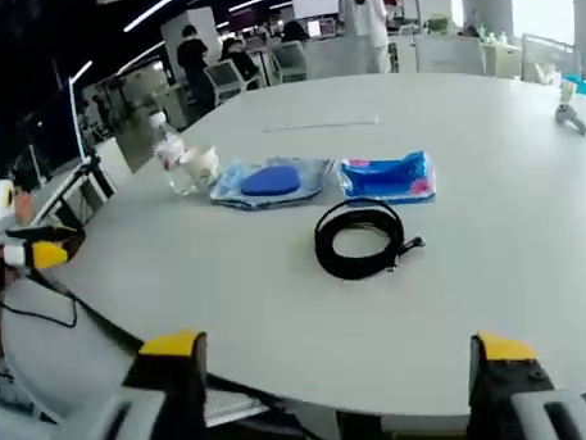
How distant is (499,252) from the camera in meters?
0.24

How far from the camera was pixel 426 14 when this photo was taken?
3.58m

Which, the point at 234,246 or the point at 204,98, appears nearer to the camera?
the point at 234,246

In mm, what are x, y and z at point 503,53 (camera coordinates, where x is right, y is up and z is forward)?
(2277, 1939, 1892)

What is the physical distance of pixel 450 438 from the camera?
14.8 cm

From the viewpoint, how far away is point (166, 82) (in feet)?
14.23

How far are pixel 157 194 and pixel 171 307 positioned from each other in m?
0.37

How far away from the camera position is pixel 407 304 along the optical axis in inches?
9.34

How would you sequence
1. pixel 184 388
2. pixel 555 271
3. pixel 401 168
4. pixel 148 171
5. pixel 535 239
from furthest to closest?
pixel 148 171, pixel 401 168, pixel 535 239, pixel 555 271, pixel 184 388

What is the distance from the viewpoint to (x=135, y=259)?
41.8 centimetres

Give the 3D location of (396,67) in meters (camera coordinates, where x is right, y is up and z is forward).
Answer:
(1.148, 1.802, 2.606)

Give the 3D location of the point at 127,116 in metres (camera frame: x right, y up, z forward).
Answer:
(-3.355, 1.997, 4.311)

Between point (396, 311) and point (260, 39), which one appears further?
point (260, 39)

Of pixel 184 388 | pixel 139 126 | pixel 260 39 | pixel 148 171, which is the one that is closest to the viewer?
pixel 184 388

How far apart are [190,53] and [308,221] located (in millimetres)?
3631

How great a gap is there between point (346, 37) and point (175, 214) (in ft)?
5.19

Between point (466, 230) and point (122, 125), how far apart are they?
5.71 meters

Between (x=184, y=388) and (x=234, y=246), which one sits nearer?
(x=184, y=388)

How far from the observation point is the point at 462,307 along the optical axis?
0.699ft

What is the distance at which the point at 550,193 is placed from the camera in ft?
0.89

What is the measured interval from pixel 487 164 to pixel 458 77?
28.86 inches

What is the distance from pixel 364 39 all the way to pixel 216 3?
5.06 meters

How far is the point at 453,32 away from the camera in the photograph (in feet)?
7.83
